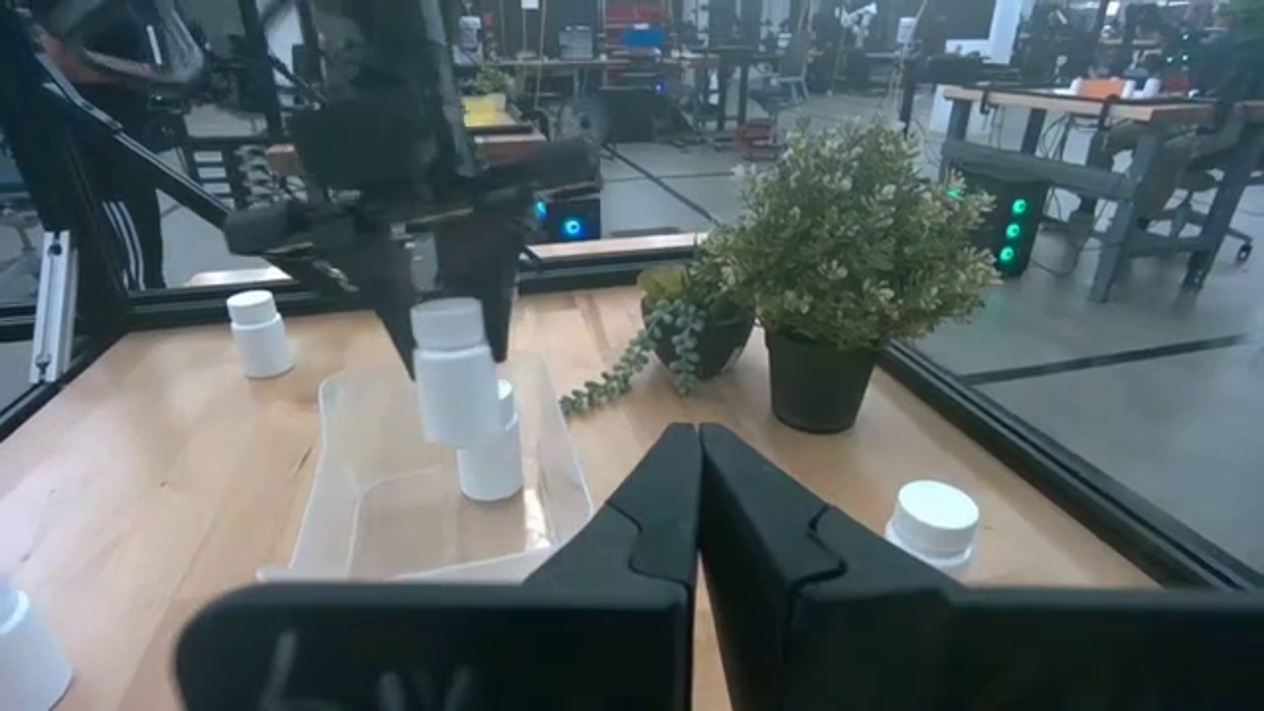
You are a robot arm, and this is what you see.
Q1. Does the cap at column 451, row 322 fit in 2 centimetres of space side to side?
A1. No

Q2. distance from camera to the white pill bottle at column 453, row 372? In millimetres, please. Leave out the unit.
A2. 315

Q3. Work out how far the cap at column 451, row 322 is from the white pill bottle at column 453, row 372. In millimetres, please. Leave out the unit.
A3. 25

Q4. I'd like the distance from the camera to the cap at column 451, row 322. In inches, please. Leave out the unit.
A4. 12.2

